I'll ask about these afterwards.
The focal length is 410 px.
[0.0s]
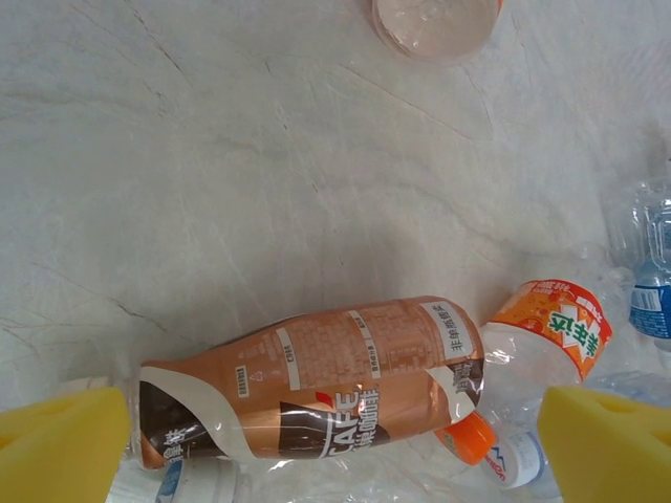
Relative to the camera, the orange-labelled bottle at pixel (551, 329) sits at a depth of 0.220 m.
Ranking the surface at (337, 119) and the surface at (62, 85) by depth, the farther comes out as the surface at (337, 119).
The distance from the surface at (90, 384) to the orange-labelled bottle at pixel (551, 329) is 0.219 m.
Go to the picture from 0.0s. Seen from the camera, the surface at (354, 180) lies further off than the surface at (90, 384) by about 0.066 m.
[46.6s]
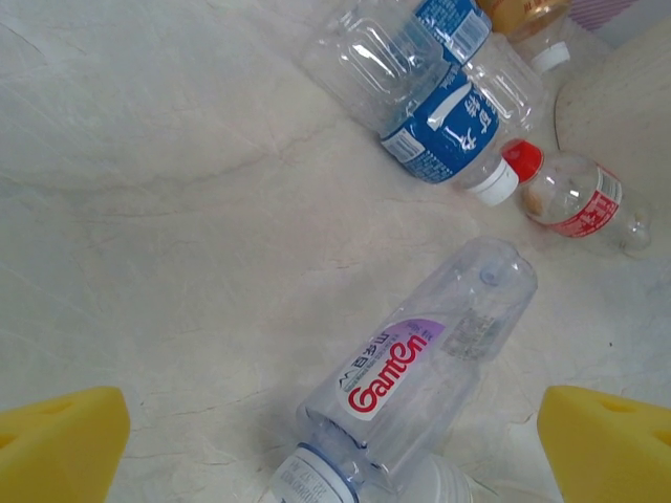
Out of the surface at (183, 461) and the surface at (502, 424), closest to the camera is the surface at (183, 461).
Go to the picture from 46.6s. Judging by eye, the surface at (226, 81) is 0.228 m from the camera.
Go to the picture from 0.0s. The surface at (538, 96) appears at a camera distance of 0.290 m.
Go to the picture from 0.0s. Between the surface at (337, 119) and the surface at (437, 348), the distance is 0.121 m.
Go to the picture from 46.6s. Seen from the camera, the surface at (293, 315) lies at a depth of 0.211 m.
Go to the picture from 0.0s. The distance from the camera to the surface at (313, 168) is 0.202 m.
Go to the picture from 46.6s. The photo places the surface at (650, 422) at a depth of 0.071 m.
